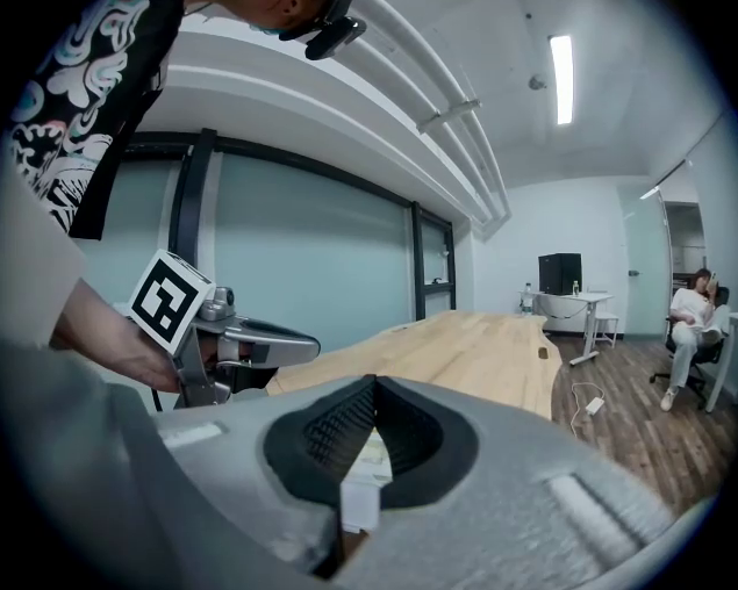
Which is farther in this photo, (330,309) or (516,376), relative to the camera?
(330,309)

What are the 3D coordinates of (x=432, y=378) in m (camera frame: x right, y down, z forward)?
(0.180, 0.237, 0.455)

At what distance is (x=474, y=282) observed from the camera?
7.252ft

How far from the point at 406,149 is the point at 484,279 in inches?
106.63

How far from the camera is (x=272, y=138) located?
670 mm

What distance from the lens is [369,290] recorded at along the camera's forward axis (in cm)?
137.7

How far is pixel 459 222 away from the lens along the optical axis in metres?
2.246

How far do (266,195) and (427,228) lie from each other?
1759mm

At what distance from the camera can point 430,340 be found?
75.6cm

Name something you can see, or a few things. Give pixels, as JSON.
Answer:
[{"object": "desk", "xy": [590, 297]}]

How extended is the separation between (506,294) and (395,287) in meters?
2.376

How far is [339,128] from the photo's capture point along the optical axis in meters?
0.698

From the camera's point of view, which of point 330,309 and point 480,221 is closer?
point 330,309

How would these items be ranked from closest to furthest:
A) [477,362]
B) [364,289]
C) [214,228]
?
[477,362], [214,228], [364,289]

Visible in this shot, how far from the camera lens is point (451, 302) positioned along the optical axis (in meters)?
2.436

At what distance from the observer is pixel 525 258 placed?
233.7 cm

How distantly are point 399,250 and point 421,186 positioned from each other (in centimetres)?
61.2

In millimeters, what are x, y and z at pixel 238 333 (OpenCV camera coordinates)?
(-114, 35, 133)
